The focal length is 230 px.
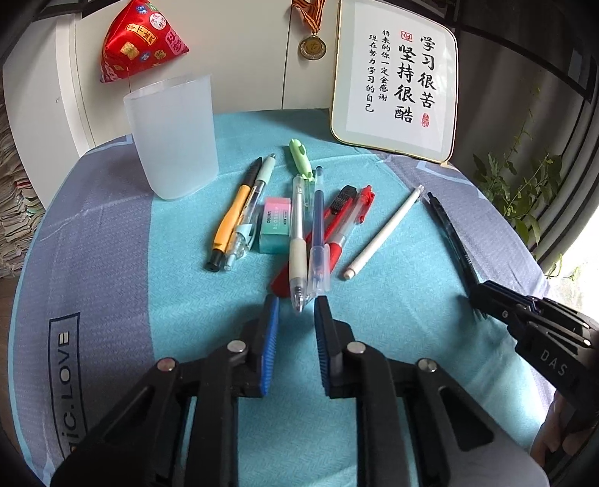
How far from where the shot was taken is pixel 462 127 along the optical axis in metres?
0.585

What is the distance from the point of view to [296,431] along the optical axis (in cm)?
8.6

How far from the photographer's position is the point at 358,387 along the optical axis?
0.210 ft

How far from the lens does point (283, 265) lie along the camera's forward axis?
0.151m

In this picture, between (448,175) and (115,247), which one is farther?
(448,175)

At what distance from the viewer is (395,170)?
0.248 meters

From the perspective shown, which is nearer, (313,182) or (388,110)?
(313,182)

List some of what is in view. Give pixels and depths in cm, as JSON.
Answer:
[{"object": "white-grip pen", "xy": [297, 254], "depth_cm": 13.8}, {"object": "teal eraser", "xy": [275, 225], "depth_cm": 15.8}, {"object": "framed calligraphy board", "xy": [397, 80], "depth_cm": 23.3}, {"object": "red pen", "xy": [346, 232], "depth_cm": 16.8}, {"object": "frosted cup", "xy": [174, 137], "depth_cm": 13.8}, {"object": "blue pen", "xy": [318, 239], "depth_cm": 14.8}]

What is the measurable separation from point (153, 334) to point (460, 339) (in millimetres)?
197

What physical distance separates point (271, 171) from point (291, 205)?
0.053m

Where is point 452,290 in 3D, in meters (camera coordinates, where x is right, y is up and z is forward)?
(0.118, -0.036, 0.149)

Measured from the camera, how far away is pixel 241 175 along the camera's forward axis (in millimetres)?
209

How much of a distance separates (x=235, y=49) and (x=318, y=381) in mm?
591

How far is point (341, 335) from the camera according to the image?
87mm

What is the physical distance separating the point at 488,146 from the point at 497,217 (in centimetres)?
51.4

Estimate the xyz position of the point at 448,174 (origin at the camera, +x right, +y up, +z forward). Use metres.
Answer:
(0.214, 0.098, 0.273)

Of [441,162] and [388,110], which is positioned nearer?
[388,110]

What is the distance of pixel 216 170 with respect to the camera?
199 millimetres
